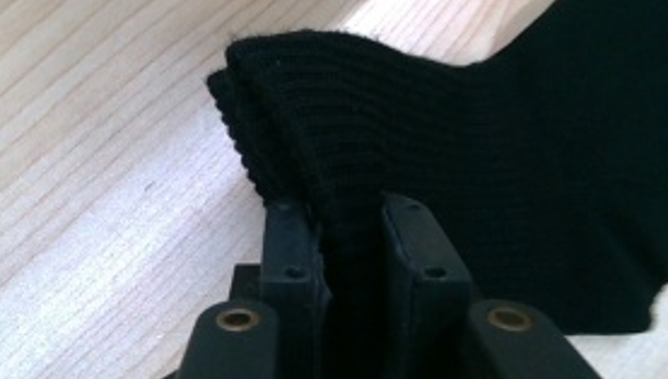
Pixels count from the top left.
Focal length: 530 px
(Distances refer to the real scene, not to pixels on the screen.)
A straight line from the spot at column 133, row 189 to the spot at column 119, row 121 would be 22 mm long.
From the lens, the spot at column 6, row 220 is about 147 mm away.
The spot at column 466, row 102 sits 159 mm from the camera.
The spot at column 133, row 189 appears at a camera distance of 154 mm.
